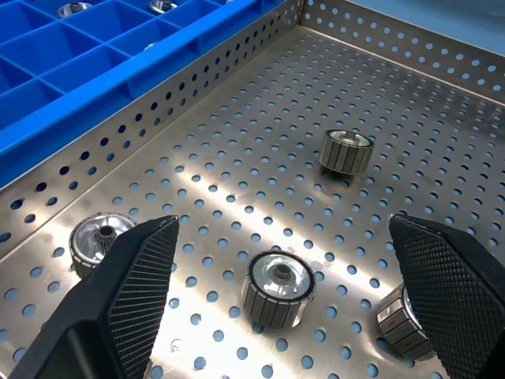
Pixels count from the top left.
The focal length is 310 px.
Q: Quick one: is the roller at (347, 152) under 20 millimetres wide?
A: No.
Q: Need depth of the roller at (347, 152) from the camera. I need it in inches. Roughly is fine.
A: 9
